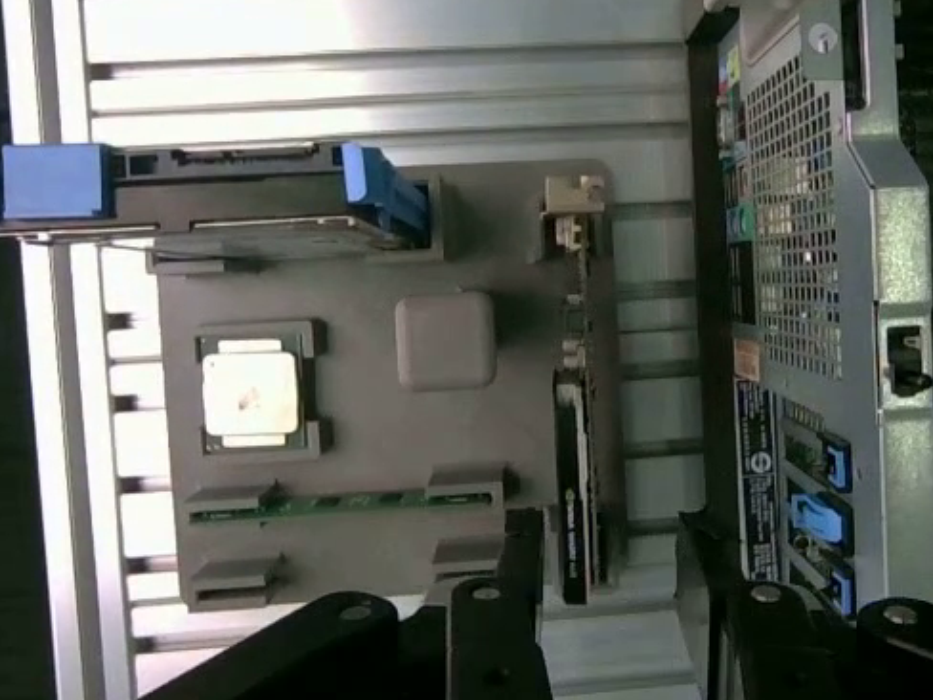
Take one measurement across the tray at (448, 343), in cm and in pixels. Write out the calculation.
Real size ~ 18.4 cm
Opposite edges: (166, 400), (551, 371)
Apparent size = sqrt((551 - 166)**2 + (400 - 371)**2) = 386 px
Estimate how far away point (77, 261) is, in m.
0.360
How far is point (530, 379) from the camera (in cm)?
36.9
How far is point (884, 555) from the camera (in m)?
0.213
